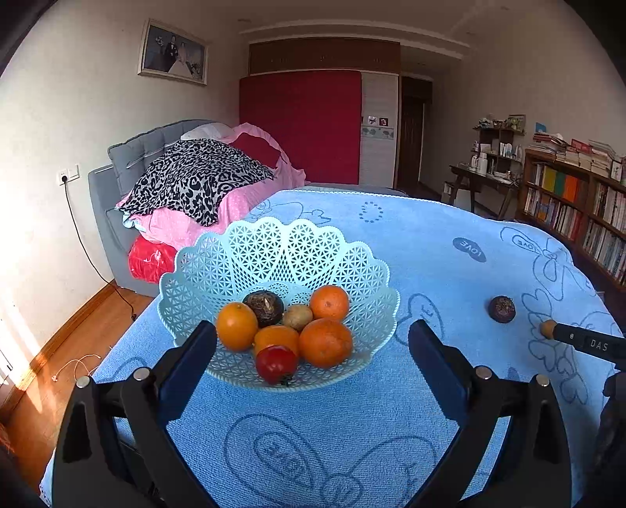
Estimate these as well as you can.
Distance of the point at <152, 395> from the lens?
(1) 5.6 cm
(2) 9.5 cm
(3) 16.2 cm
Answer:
1
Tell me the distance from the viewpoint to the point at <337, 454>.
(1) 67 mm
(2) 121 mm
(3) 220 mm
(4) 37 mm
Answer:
2
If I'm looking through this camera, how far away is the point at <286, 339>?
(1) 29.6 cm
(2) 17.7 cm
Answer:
2
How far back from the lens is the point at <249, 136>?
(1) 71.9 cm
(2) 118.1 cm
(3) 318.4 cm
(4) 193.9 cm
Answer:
4
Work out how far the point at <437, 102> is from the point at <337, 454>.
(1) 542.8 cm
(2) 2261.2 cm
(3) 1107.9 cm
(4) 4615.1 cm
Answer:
1
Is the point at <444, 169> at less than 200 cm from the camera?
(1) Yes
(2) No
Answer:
2
